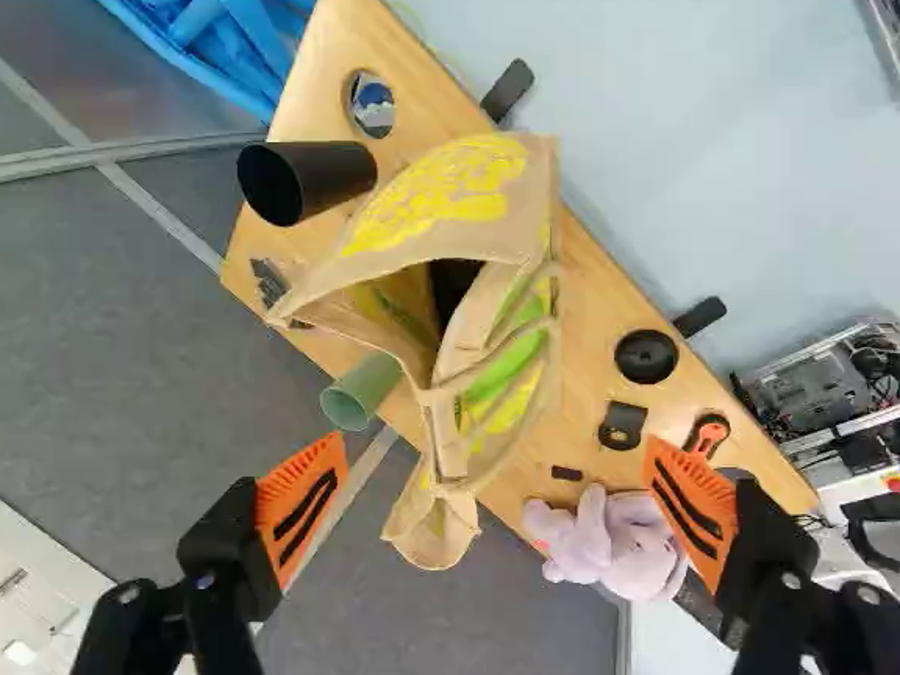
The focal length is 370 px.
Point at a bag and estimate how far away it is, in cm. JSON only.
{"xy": [477, 199], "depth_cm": 29.1}
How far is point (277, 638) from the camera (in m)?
0.577
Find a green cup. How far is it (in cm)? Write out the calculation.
Position in the image: (357, 394)
Opposite edges: (347, 372), (376, 407)
Apparent size = √((376 − 347)² + (407 − 372)²) = 45 px
Real size ≈ 7.6 cm
Distance = focal length × real size ÷ apparent size = 370 × 7.6 ÷ 45 = 62.5 cm
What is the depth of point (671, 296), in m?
1.213
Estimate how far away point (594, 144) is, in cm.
105.0
